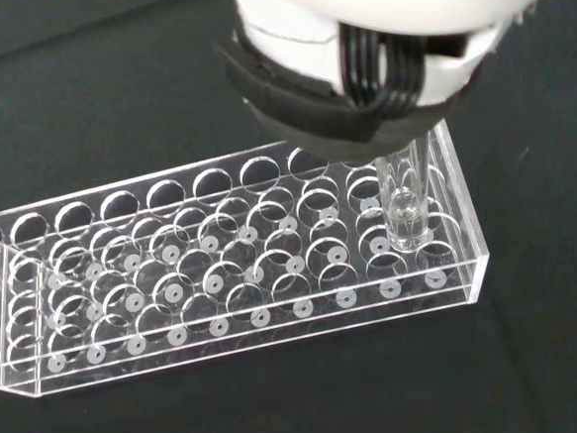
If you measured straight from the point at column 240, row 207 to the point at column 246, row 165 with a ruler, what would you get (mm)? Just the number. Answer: 29
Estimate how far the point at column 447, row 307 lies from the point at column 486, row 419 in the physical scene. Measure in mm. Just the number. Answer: 55
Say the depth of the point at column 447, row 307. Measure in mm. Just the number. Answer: 313
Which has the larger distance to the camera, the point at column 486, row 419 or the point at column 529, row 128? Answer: point at column 529, row 128
